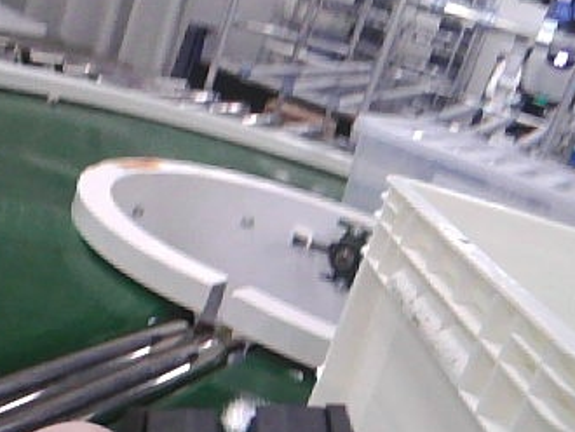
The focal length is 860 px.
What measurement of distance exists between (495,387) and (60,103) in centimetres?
147.2

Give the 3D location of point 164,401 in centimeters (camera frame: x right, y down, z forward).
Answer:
(-9.6, 14.3, 65.5)

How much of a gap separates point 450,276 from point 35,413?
1.033 feet

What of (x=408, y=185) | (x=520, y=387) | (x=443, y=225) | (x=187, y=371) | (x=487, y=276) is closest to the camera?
(x=520, y=387)

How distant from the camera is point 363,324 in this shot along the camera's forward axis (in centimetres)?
52.9

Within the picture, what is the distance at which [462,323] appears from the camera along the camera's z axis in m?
0.38

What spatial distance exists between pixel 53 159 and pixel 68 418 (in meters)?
0.72

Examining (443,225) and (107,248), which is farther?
(107,248)

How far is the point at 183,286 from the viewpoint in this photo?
2.698ft

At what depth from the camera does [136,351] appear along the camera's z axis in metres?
0.72

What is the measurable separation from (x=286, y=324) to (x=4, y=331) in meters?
0.25

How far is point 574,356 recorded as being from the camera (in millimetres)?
295

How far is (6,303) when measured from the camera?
2.343ft

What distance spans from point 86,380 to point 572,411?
430mm

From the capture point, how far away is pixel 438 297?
422 millimetres

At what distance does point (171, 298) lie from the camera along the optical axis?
848 mm

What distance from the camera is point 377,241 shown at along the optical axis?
0.53 m

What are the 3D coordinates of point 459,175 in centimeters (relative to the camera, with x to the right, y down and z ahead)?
(26.2, -6.3, 135.2)

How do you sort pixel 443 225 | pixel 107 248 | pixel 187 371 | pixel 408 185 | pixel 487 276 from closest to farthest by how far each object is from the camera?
1. pixel 487 276
2. pixel 443 225
3. pixel 408 185
4. pixel 187 371
5. pixel 107 248

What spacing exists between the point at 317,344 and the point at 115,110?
1141mm

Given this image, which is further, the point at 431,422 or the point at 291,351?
the point at 291,351

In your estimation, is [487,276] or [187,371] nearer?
[487,276]

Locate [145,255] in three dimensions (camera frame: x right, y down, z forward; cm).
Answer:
(-14.2, 3.9, 84.4)
